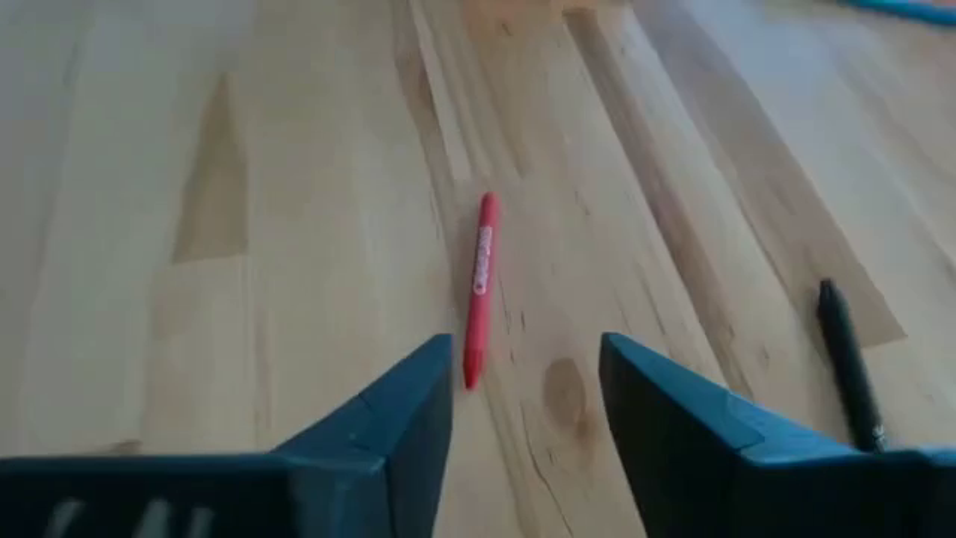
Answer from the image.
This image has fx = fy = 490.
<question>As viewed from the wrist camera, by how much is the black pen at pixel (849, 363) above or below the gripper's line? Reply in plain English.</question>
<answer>Move 4.7 centimeters down.</answer>
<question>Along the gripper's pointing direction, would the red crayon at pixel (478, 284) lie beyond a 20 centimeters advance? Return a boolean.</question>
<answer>False</answer>
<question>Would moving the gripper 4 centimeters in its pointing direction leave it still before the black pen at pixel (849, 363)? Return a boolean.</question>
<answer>True</answer>
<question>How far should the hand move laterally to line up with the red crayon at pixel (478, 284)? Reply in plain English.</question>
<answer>About 1.4 centimeters to the left, I think.</answer>
